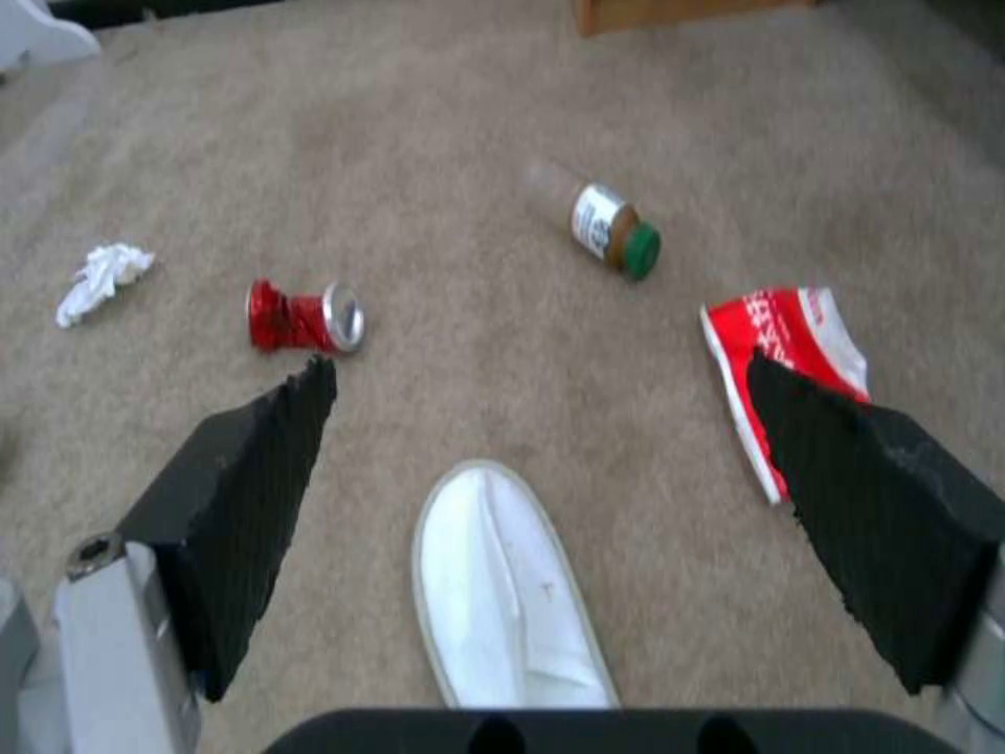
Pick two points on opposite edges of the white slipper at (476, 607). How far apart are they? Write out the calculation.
Actual size ≈ 11.0 cm
Endpoints: (421, 627), (572, 573)
Size in pixels = √((572 − 421)² + (627 − 573)²) = 160 px
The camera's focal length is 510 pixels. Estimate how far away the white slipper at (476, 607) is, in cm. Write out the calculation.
Distance from the camera = focal length × actual size / size in pixels = 510 × 11.0 / 160 = 35.1 cm
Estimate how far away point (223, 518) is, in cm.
8.1
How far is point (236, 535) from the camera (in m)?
0.08
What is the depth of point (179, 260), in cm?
63.9
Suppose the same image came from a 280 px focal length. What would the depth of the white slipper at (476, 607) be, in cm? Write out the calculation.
Distance from the camera = focal length × actual size / size in pixels = 280 × 11.0 / 160 = 19.2 cm
